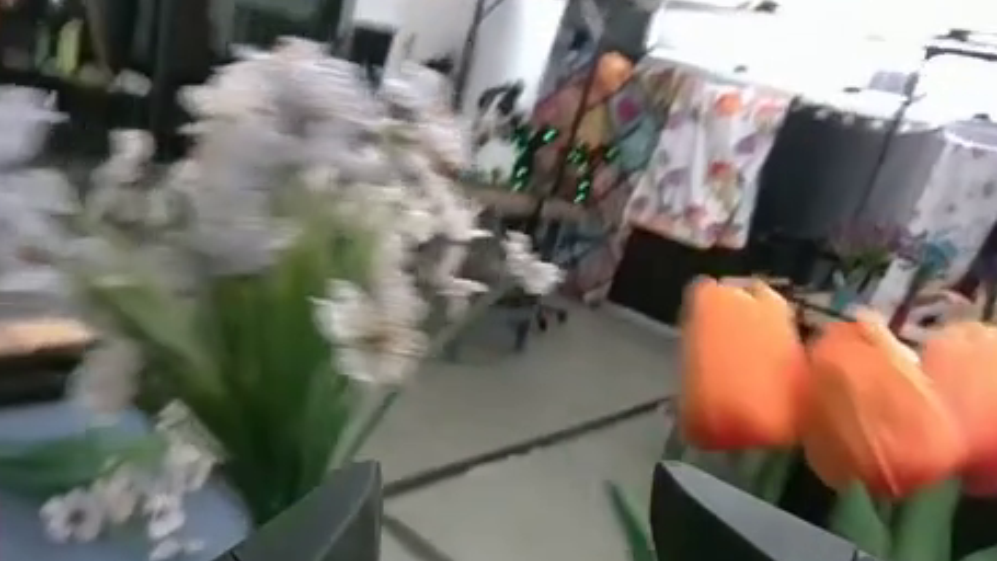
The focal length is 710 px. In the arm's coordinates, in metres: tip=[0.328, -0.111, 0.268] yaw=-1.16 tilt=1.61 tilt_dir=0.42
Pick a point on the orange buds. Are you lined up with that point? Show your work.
Orange buds: pixel (866, 406)
Spot straight below the gripper: below the image
Offset right in the image ~ 0.080 m
Offset up in the image ~ 0.054 m
Image right, in the arm's axes = (cos(yaw), sin(yaw)) = (cos(-1.16), sin(-1.16)) = (0.399, -0.917)
Image up, in the arm's axes = (-sin(yaw), cos(yaw)) = (0.917, 0.399)
Move = offset right * image right + offset up * image up = 0.080 * (0.399, -0.917) + 0.054 * (0.917, 0.399) = (0.081, -0.052) m
Target = tip + move = (0.328, -0.111) + (0.081, -0.052) = (0.409, -0.163) m
Length of the move = sqrt(0.081**2 + (-0.052)**2) = 0.096 m
Lined up (within 0.02 m)? 0.096 >= 0.02, so no
